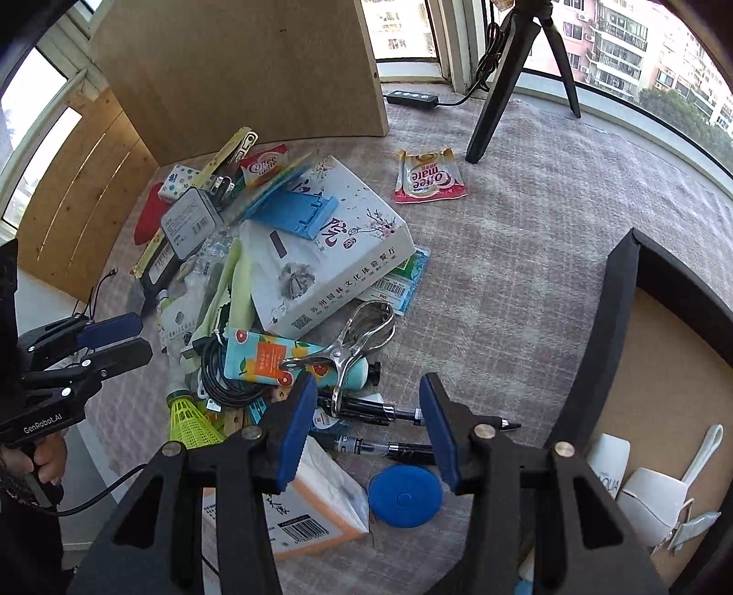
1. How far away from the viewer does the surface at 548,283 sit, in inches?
It's roughly 7.1 inches from the lens.
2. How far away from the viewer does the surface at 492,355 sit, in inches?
It's roughly 7.1 inches from the lens.
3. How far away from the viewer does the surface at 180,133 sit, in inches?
It's roughly 13.8 inches from the lens.
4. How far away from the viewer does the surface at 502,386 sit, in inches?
It's roughly 6.7 inches from the lens.
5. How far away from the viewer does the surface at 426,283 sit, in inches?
It's roughly 8.2 inches from the lens.
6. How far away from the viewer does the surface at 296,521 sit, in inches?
It's roughly 5.0 inches from the lens.
